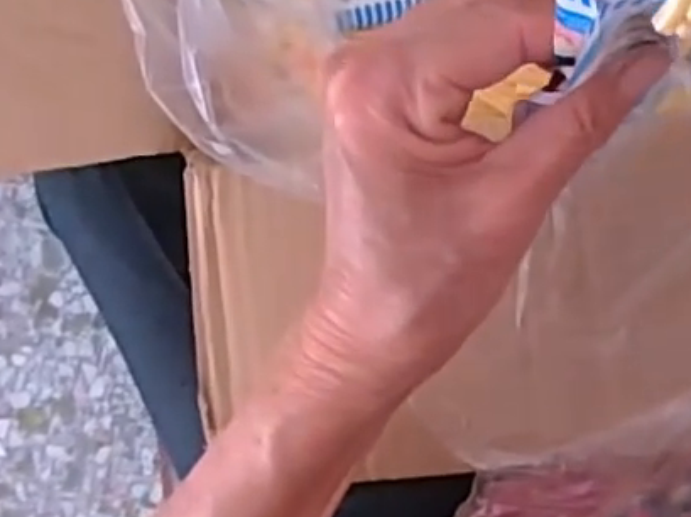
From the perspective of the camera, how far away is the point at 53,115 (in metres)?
0.41

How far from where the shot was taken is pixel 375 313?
263 mm

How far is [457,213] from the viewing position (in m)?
0.25

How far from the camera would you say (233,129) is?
36.8 cm

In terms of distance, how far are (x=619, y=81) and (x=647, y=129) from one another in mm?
106

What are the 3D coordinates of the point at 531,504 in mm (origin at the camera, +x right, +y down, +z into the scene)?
(60, 78, 312)

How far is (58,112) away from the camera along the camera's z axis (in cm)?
40.5

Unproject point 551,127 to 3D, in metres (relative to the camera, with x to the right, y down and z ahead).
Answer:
(0.054, -0.034, 0.248)

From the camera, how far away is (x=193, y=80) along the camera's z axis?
0.35m

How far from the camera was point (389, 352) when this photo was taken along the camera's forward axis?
265 millimetres

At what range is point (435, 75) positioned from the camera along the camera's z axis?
23.7 centimetres

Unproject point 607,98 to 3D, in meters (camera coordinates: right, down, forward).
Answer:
(0.069, -0.042, 0.247)

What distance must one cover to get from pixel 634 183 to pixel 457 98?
137mm

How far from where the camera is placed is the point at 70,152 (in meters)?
0.41

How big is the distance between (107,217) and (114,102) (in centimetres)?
17.1
